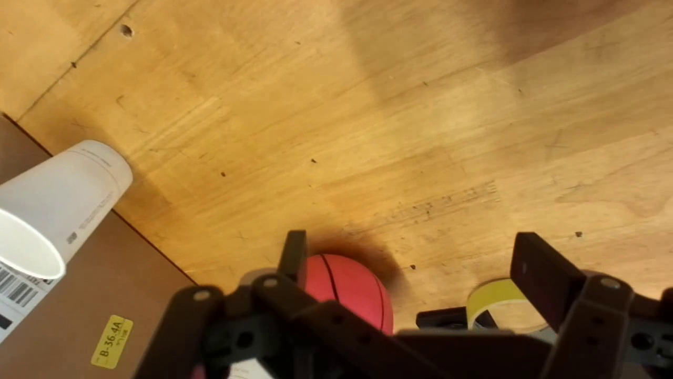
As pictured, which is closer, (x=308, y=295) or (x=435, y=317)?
(x=308, y=295)

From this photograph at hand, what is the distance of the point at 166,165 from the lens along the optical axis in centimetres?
36.2

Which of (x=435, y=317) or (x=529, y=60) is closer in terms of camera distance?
(x=529, y=60)

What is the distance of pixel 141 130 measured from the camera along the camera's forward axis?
13.42 inches

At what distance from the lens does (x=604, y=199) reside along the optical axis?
268 millimetres

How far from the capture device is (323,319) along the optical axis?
0.298ft

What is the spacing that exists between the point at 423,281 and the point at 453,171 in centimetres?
13.5

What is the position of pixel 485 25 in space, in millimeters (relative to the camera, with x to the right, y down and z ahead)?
(83, -94, 217)

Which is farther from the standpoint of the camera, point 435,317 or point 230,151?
point 435,317

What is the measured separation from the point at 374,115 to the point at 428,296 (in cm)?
20.5

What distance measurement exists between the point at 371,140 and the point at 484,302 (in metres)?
0.176

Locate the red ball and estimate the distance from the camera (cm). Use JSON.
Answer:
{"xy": [350, 289], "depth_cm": 31.2}

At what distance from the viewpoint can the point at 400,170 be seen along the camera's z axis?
29.6 cm

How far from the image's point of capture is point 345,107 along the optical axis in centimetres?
27.3

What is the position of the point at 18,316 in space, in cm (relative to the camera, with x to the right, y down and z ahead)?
(-27.7, 10.8, 33.3)

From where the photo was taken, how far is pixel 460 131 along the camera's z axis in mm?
263

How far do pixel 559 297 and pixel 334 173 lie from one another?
20.8 centimetres

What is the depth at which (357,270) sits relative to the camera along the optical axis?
33.4 centimetres
